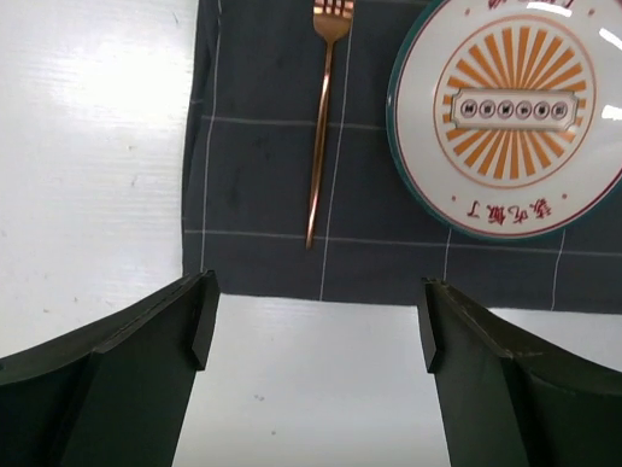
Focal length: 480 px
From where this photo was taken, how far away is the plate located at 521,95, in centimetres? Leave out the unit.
34.4
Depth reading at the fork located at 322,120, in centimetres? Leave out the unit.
34.6
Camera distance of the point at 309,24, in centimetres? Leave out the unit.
32.6
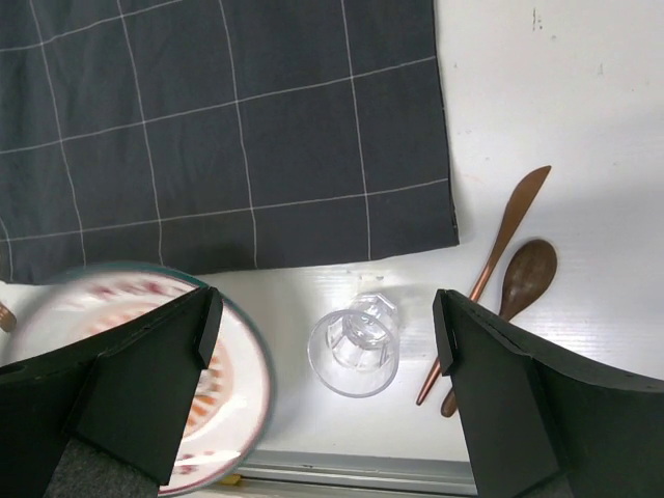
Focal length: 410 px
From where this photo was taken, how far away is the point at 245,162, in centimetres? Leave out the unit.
34.1
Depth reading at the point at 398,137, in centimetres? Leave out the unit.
30.6
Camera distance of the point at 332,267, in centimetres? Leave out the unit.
34.3
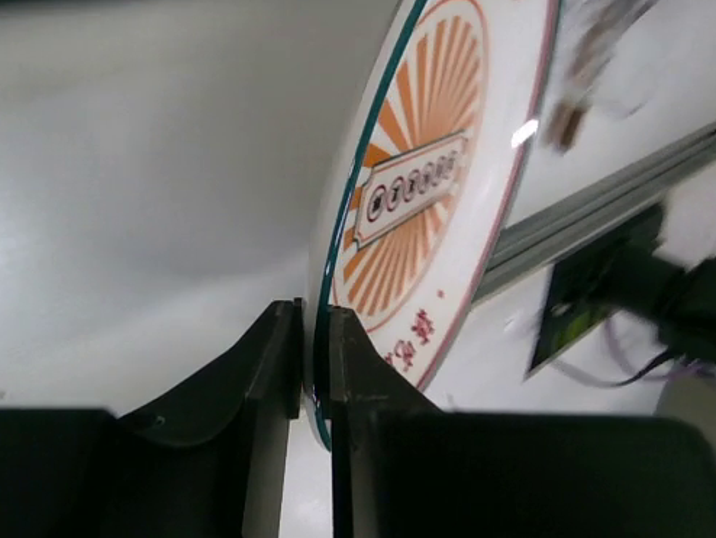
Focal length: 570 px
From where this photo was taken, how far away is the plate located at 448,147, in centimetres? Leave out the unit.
21.0
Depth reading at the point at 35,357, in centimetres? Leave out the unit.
22.7
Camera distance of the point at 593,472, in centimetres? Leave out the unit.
3.3
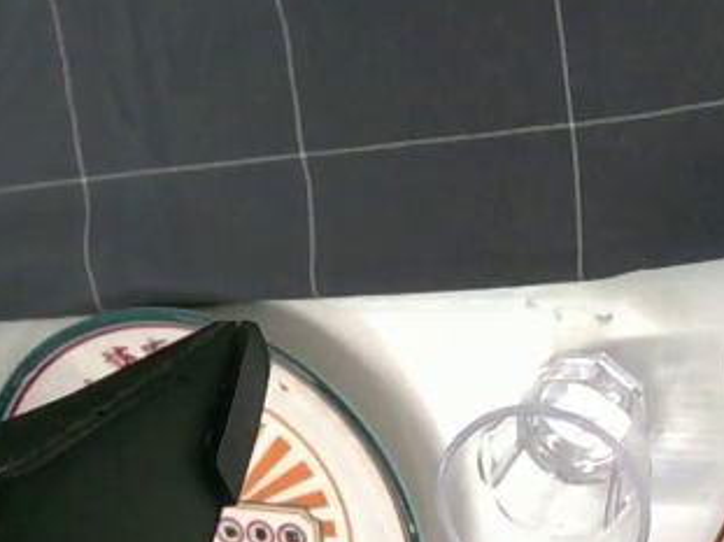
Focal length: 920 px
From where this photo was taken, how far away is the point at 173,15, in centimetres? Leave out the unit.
34.4
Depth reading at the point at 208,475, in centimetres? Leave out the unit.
14.0
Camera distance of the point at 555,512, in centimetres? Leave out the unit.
32.5
